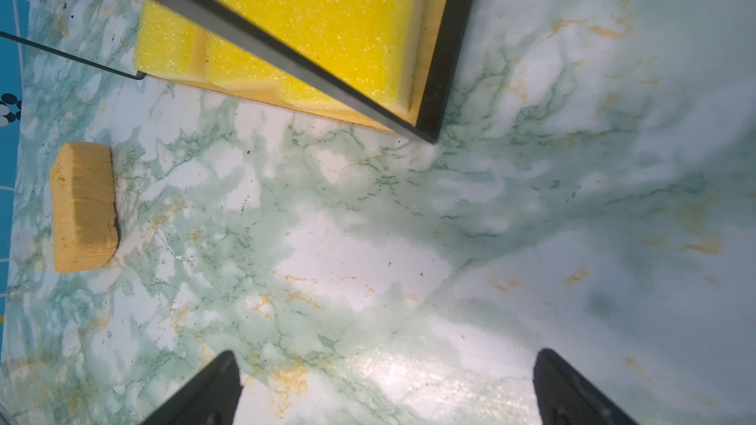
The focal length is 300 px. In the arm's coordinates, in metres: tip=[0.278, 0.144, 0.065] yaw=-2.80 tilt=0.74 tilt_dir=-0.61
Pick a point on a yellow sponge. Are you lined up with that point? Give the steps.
Yellow sponge: at (82, 177)
Where the gripper would land if it went straight down: (437, 319)
Error right in the image ≈ -0.350 m
Error up in the image ≈ 0.088 m
Image right, in the arm's axes = (cos(yaw), sin(yaw)) = (cos(-2.80), sin(-2.80)) = (-0.942, -0.335)
Image up, in the arm's axes = (-sin(yaw), cos(yaw)) = (0.335, -0.942)
Move = error right × image right + error up × image up = -0.350 × (-0.942, -0.335) + 0.088 × (0.335, -0.942) = (0.359, 0.034) m
New position = tip + move = (0.278, 0.144) + (0.359, 0.034) = (0.637, 0.178) m
Length of the move = √(0.359² + 0.034²) = 0.361 m
Lined up (within 0.02 m)? 0.361 ≥ 0.02, so no
